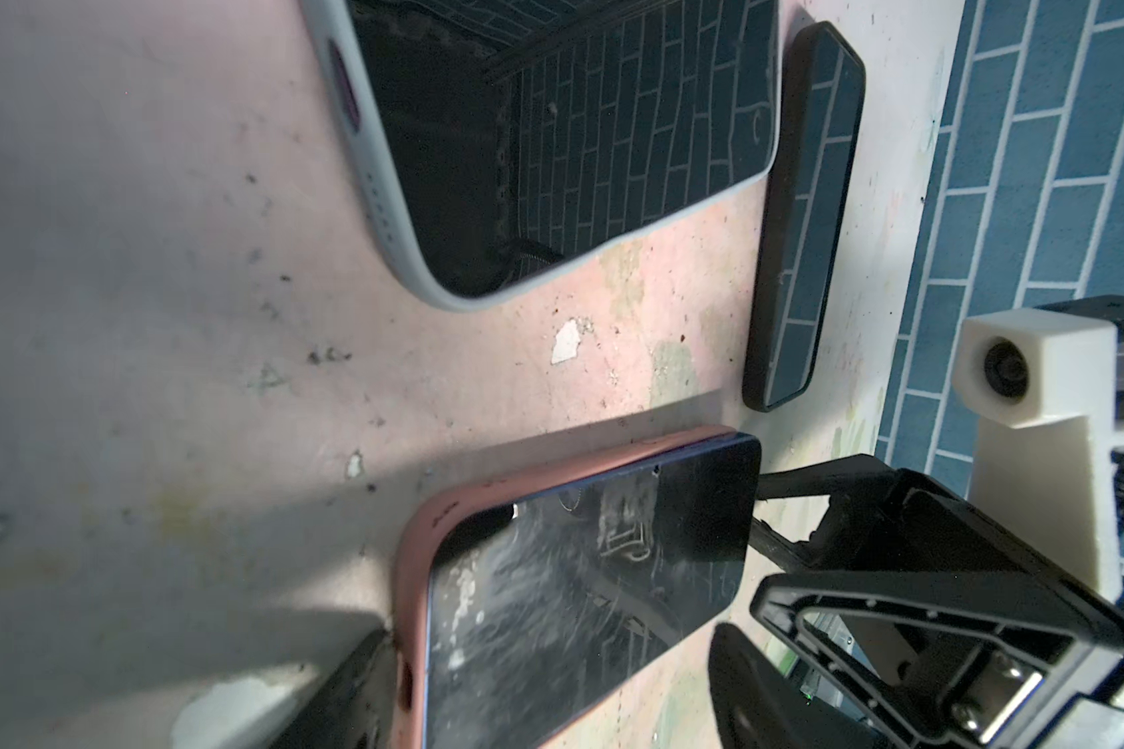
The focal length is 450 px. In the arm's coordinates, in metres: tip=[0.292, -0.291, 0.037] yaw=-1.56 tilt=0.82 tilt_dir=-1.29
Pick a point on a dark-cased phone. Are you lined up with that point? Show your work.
Dark-cased phone: at (808, 228)
Going straight down, the gripper lands at: (506, 614)
Offset right in the picture: about 0.178 m
Offset up in the picture: about 0.085 m
Picture right, in the arm's axes = (cos(yaw), sin(yaw)) = (cos(-1.56), sin(-1.56)) = (0.011, -1.000)
Picture up, in the arm's axes = (-sin(yaw), cos(yaw)) = (1.000, 0.011)
Move = offset right * picture right + offset up * picture up = 0.178 * (0.011, -1.000) + 0.085 * (1.000, 0.011) = (0.087, -0.177) m
Goal = tip + move = (0.292, -0.291) + (0.087, -0.177) = (0.379, -0.468) m
Distance to move = sqrt(0.087^2 + (-0.177)^2) = 0.197 m
Lined up (within 0.02 m)? 0.197 >= 0.02, so no
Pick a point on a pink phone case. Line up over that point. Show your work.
Pink phone case: at (412, 574)
Going straight down, the gripper lands at: (506, 614)
Offset right in the picture: about -0.018 m
Offset up in the picture: about 0.016 m
Picture right, in the arm's axes = (cos(yaw), sin(yaw)) = (cos(-1.56), sin(-1.56)) = (0.011, -1.000)
Picture up, in the arm's axes = (-sin(yaw), cos(yaw)) = (1.000, 0.011)
Move = offset right * picture right + offset up * picture up = -0.018 * (0.011, -1.000) + 0.016 * (1.000, 0.011) = (0.016, 0.018) m
Goal = tip + move = (0.292, -0.291) + (0.016, 0.018) = (0.308, -0.273) m
Distance to move = sqrt(0.016^2 + 0.018^2) = 0.024 m
Lined up already (within 0.02 m)? 0.024 >= 0.02, so no
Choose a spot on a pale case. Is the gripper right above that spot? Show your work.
Pale case: at (552, 125)
Going straight down, the gripper lands at: (506, 614)
Offset right in the picture: about 0.017 m
Offset up in the picture: about 0.098 m
Picture right, in the arm's axes = (cos(yaw), sin(yaw)) = (cos(-1.56), sin(-1.56)) = (0.011, -1.000)
Picture up, in the arm's axes = (-sin(yaw), cos(yaw)) = (1.000, 0.011)
Move = offset right * picture right + offset up * picture up = 0.017 * (0.011, -1.000) + 0.098 * (1.000, 0.011) = (0.098, -0.016) m
Goal = tip + move = (0.292, -0.291) + (0.098, -0.016) = (0.390, -0.307) m
Distance to move = sqrt(0.098^2 + (-0.016)^2) = 0.099 m
Lined up (within 0.02 m)? 0.099 >= 0.02, so no
